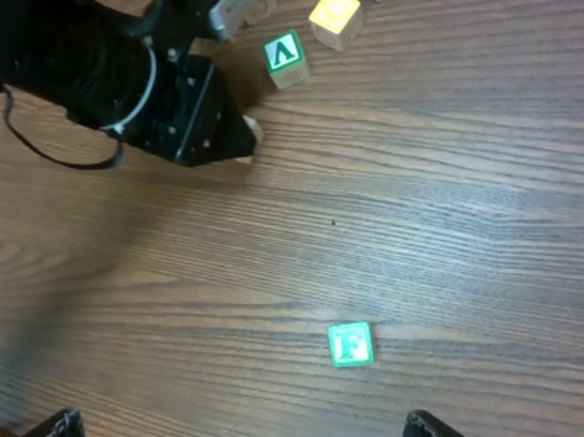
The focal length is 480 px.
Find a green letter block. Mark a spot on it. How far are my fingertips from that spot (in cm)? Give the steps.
Where the fingertips would meet: at (239, 435), depth ≈ 9.5 cm
Green letter block: at (352, 344), depth ≈ 34.0 cm
Forward = object depth - fingertip depth = 34.0 - 9.5 = 24.5 cm
Right of the fingertips ≈ 8.0 cm
Down from the fingertips ≈ 2.5 cm
Distance = √(forward² + right² + down²) = √(24.5² + 8.0² + 2.5²) = 25.9 cm
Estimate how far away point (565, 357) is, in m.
0.321
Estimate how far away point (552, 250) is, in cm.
32.9
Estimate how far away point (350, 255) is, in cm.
37.5
